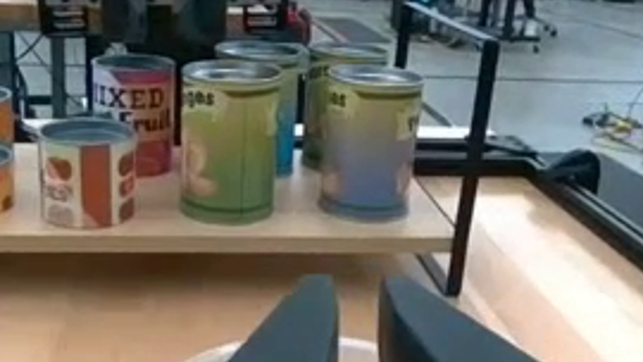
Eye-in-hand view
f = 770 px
<question>Does the spot at pixel column 239, row 179 fall at a range of less than 24 cm from the camera?</question>
<answer>no</answer>
<question>Now find how far the spot at pixel column 191, row 110 is from the spot at pixel column 346, row 101.</question>
<answer>The vector from the spot at pixel column 346, row 101 to the spot at pixel column 191, row 110 has a length of 10.5 cm.</answer>
<question>I'm checking: the spot at pixel column 67, row 141 further than 68 cm from the camera?</question>
<answer>no</answer>
<question>How far is the spot at pixel column 434, row 217 from me, looking through this camera?</question>
<answer>The photo places the spot at pixel column 434, row 217 at a depth of 56.2 cm.</answer>
<question>Which sits in front relative to the camera, the spot at pixel column 410, row 151 or the spot at pixel column 539, row 239?</question>
<answer>Comparing the spot at pixel column 410, row 151 with the spot at pixel column 539, row 239, the nearer to the camera is the spot at pixel column 410, row 151.</answer>
<question>Guess how far the spot at pixel column 191, row 110 is from the lens.</question>
<answer>Measured from the camera, the spot at pixel column 191, row 110 is 50.7 cm away.</answer>
<question>Tell me how far into the scene the spot at pixel column 346, row 101 sits, measured from the camera.</question>
<answer>In this image, the depth of the spot at pixel column 346, row 101 is roughly 52.9 cm.</answer>
